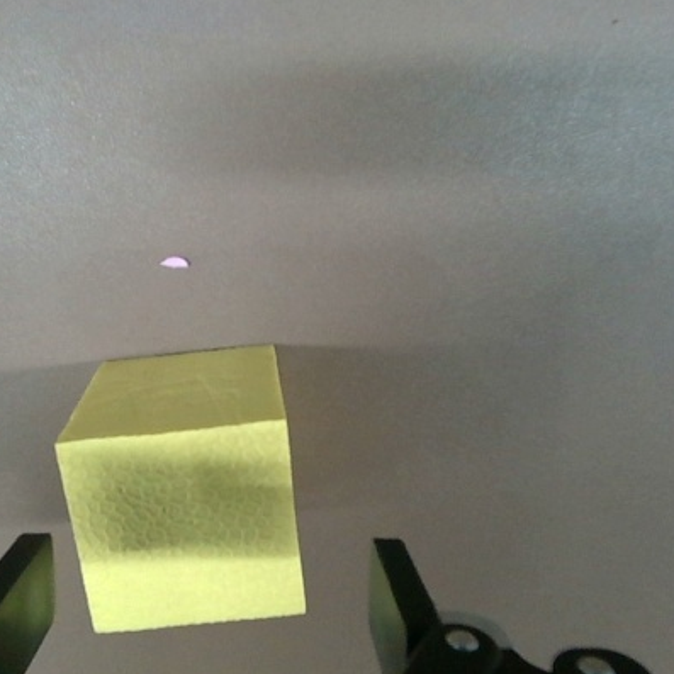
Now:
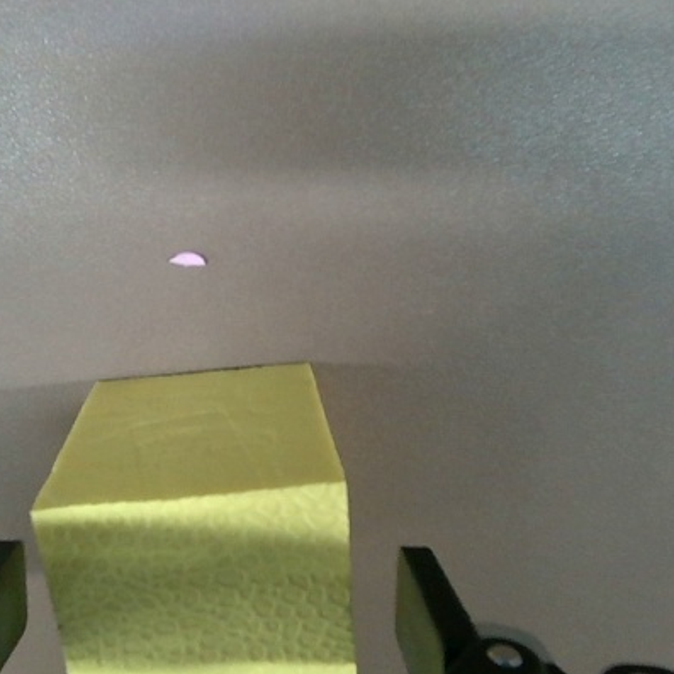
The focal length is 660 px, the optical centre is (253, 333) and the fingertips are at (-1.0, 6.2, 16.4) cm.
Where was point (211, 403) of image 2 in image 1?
[192, 373]
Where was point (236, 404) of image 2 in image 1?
[211, 374]
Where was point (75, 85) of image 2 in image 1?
[85, 128]
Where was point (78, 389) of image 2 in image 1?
[88, 367]
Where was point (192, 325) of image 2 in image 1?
[179, 315]
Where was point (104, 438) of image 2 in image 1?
[109, 398]
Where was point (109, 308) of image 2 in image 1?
[112, 302]
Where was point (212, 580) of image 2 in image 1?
[189, 497]
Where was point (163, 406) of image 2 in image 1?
[155, 376]
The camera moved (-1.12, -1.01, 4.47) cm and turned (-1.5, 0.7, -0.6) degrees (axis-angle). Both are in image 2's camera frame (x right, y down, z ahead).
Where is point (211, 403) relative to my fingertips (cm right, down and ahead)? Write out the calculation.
Match in image 1: (192, 373)
Lens distortion: small
Corrected for the turn = (192, 373) rotated by (1.5, -0.7, 0.6) degrees = (184, 355)
Parallax in y = 355 - 403 = -48 px
Pixels from centre = 355 - 333 = 22 px
Depth = (focal length * move down - pixels from centre * move ahead) / parallax = (660 * (-1.01) - 22 * 4.47) / (-48) = (-666.6 - 98.34) / (-48) = -764.94 / (-48) = 15.9 cm
Right of the camera = (x - centre x) * depth / focal length = (211 - 253) * 15.9 / 660 = -1.0 cm
Down from the camera = (y - centre y) * depth / focal length = (403 - 333) * 15.9 / 660 = 1.7 cm
Offset = (right, down, depth) - fingertips = (-1.0, 1.7, 15.9) - (-1.0, 6.2, 16.4) = (0.0, -4.5, -0.5) cm
Between the fingers? no
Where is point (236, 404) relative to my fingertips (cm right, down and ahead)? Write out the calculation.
Match in image 1: (211, 374)
Lens distortion: small
Corrected for the turn = (211, 374) rotated by (1.5, -0.7, 0.6) degrees = (203, 356)
Parallax in y = 356 - 404 = -48 px
Pixels from centre = 356 - 333 = 23 px
Depth = (focal length * move down - pixels from centre * move ahead) / parallax = (660 * (-1.01) - 23 * 4.47) / (-48) = (-666.6 - 102.81) / (-48) = -769.41 / (-48) = 16.0 cm
Right of the camera = (x - centre x) * depth / focal length = (236 - 253) * 16.0 / 660 = -0.4 cm
Down from the camera = (y - centre y) * depth / focal length = (404 - 333) * 16.0 / 660 = 1.7 cm
Offset = (right, down, depth) - fingertips = (-0.4, 1.7, 16.0) - (-1.0, 6.2, 16.4) = (0.6, -4.5, -0.4) cm
Between the fingers? no
